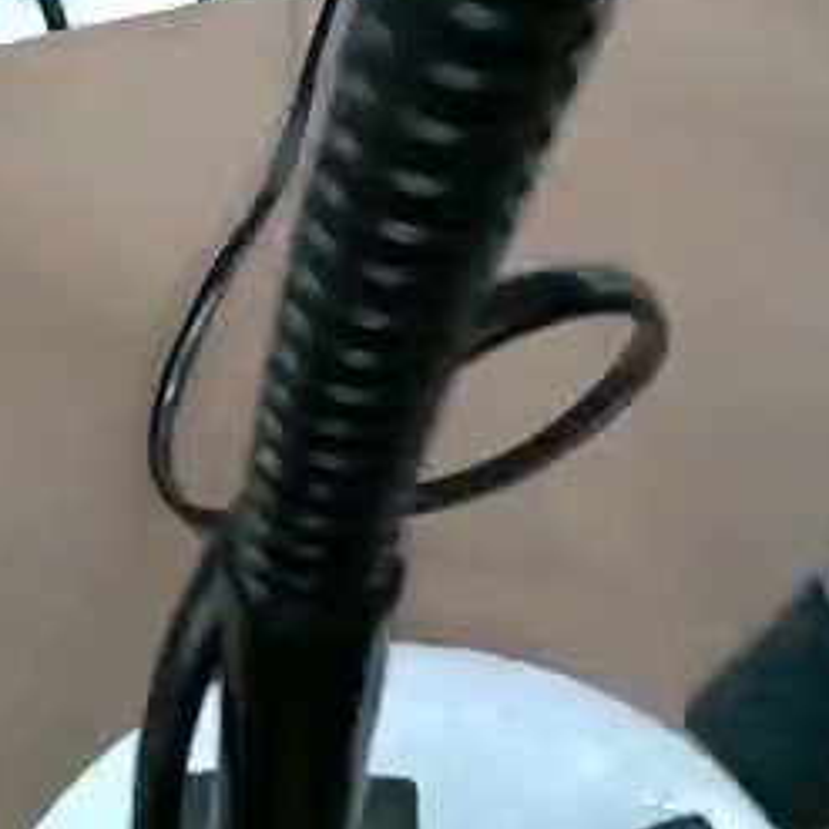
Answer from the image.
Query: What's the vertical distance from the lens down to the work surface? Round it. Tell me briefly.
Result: It's 20 cm up.
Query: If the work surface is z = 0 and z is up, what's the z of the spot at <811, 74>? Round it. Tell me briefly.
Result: Its height is 0 cm.
